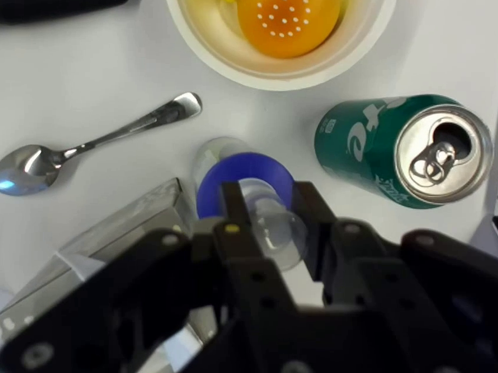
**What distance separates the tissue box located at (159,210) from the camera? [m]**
0.228 metres.

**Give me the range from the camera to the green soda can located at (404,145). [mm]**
232 millimetres.

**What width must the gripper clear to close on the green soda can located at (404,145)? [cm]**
6.2 centimetres.

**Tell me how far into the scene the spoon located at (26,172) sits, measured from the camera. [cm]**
34.0 centimetres.

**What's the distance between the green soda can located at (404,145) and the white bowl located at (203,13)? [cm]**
17.0 centimetres.

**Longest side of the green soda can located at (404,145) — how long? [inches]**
4.6 inches.

